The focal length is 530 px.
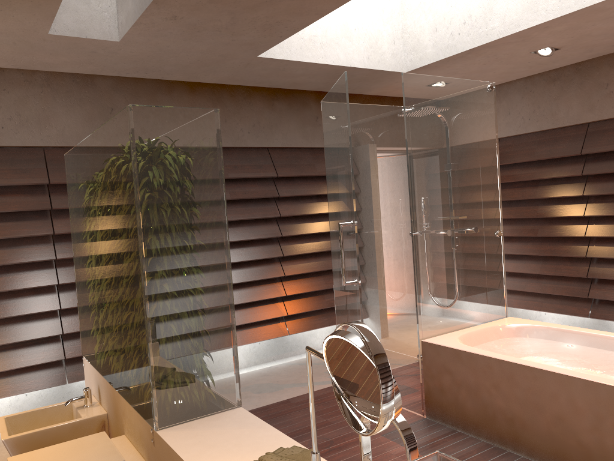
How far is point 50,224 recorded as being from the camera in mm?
4000

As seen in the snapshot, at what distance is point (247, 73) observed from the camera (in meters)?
4.25

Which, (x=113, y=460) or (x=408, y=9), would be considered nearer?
(x=113, y=460)

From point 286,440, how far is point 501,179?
4538 mm

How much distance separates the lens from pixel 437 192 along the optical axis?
350cm

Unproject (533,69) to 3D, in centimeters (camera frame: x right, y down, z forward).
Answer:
(205, -146, 482)

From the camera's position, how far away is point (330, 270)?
215 inches

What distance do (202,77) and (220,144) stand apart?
7.90ft

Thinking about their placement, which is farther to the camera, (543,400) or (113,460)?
(543,400)

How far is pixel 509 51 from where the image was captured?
13.6 ft

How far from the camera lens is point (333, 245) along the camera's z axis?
13.2ft

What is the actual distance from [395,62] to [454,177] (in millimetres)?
1451

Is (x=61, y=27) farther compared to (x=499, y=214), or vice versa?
(x=499, y=214)

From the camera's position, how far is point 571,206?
5.04 meters

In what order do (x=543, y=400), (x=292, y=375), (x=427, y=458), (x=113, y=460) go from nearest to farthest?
(x=427, y=458)
(x=113, y=460)
(x=543, y=400)
(x=292, y=375)

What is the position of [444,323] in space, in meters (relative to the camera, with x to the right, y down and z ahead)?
(0.91, 0.62, 3.53)

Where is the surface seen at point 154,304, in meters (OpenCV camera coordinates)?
(-0.56, 0.27, 1.96)

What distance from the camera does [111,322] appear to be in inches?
96.0

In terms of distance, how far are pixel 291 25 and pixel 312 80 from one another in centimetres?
144

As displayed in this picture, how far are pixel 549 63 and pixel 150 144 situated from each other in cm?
395

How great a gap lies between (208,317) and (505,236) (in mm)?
4350

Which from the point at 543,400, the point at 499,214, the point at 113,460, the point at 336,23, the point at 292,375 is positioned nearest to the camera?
the point at 113,460

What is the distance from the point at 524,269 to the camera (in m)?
5.49
